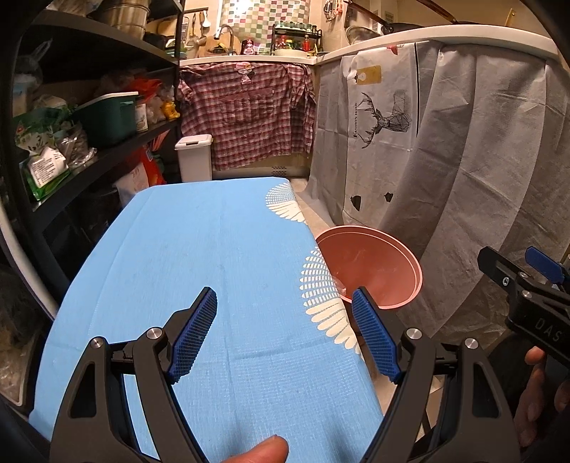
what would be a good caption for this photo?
robot gripper over a blue kitchen table
how far away is the point at column 341, row 113 from the camera in this shot
In metres, please. Number only.
0.768
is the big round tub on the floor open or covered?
open at the top
Along the viewing direction, how far away is the pink bin at column 377, row 267? In metres, please. Number only.
0.531
How much farther off is the point at column 379, row 241 than the point at column 243, row 417? In metres, please. Number only.
0.351
What is the distance between the camera and the blue table at column 199, row 270? In metres, please. Number only.
0.329
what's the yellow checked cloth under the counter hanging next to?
the checked cloth is actually dark red, and it hangs next to a white lidded bin.
